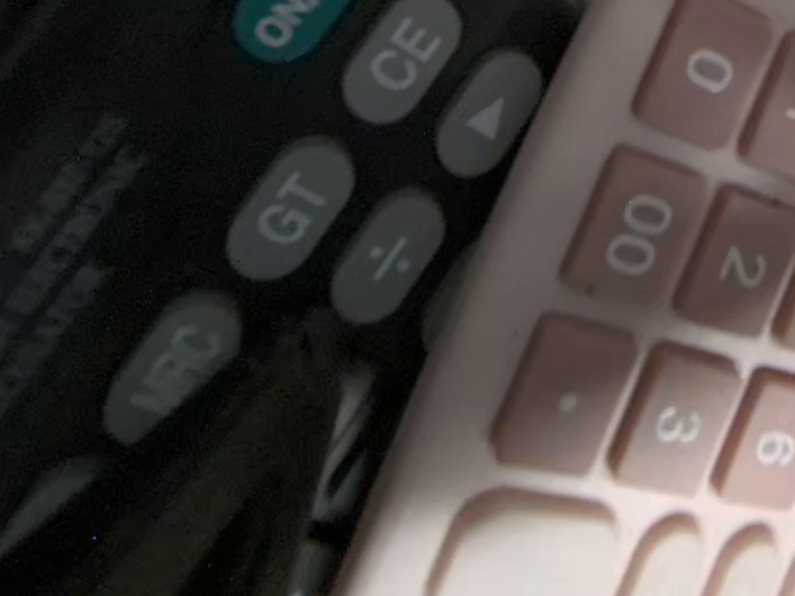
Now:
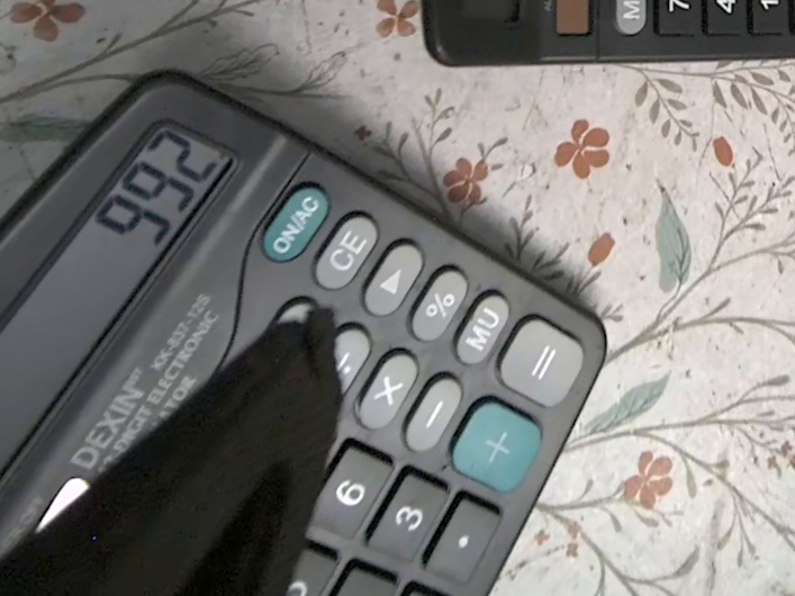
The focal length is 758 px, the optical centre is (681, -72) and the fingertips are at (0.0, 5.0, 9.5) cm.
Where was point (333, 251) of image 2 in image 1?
[376, 52]
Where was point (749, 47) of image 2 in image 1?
out of view
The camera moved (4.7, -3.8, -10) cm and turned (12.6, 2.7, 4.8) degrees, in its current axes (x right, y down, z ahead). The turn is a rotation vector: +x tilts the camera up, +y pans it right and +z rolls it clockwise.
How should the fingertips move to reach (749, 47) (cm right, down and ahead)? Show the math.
Match in image 1: out of view, so can't triangulate
Depth by eye ≈ 24.4 cm
Right of the camera ≈ 2.2 cm
Down from the camera ≈ 3.6 cm
Offset = (right, down, depth) - fingertips = (2.2, 3.6, 24.4) - (0.0, 5.0, 9.5) = (2.2, -1.4, 14.9) cm
Between the fingers? no
